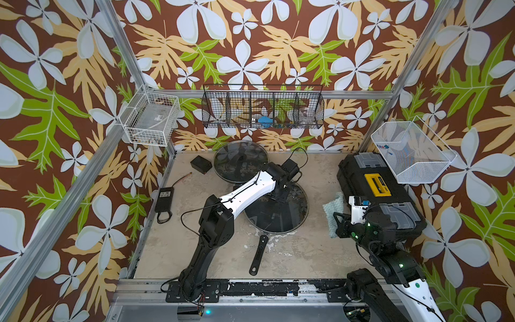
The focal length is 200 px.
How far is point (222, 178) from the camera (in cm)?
99.7
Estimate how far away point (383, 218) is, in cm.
53.4
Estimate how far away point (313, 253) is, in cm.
85.3
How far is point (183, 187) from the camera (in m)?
1.069
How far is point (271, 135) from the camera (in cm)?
117.7
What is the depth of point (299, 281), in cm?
78.5
